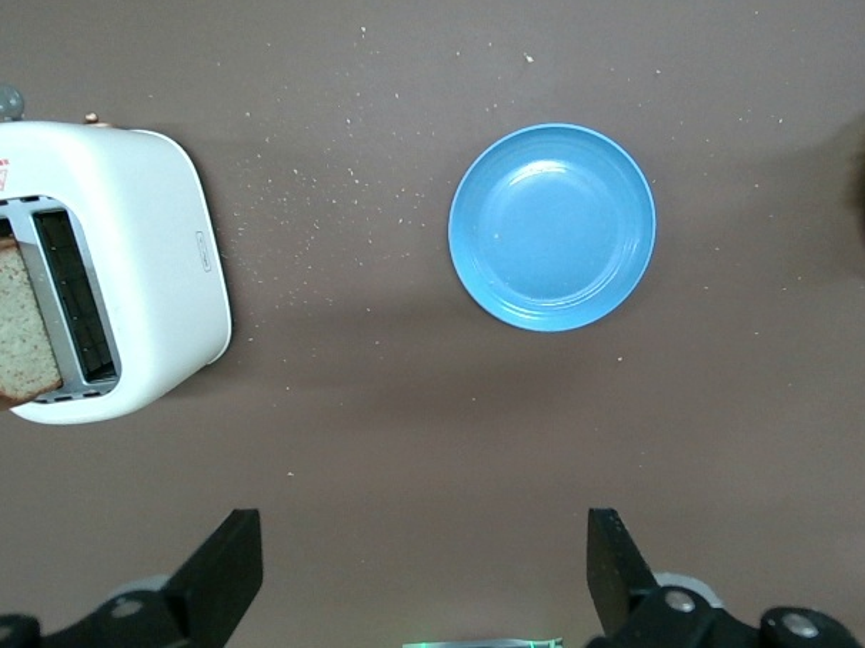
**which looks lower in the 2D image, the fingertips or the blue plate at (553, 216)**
the fingertips

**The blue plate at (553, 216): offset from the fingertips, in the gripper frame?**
right: 0.099 m; up: 0.122 m; forward: 0.389 m

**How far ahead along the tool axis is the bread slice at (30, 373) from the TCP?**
around 0.220 m

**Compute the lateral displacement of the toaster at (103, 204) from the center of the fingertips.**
left: 0.241 m

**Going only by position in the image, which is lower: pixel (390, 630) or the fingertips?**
pixel (390, 630)

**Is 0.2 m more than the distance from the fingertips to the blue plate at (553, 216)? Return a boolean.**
false

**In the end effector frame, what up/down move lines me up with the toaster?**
up: 0.117 m

